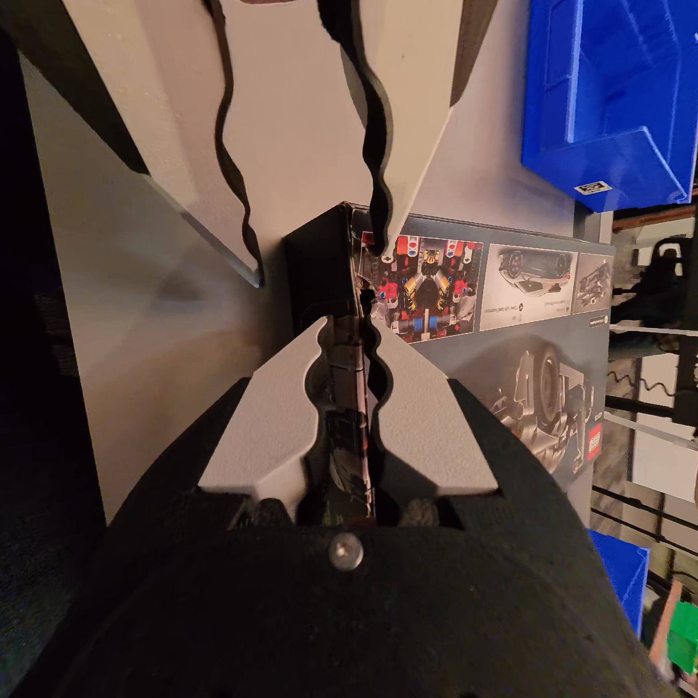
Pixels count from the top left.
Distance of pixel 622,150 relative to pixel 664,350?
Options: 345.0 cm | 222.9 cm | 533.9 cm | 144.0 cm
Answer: 222.9 cm
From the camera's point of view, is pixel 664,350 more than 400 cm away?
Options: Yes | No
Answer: No
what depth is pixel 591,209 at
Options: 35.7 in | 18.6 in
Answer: 18.6 in
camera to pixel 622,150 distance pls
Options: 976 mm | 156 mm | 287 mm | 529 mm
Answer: 287 mm
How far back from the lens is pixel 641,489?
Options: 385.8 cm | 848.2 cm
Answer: 385.8 cm
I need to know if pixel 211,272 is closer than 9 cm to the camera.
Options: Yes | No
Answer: No
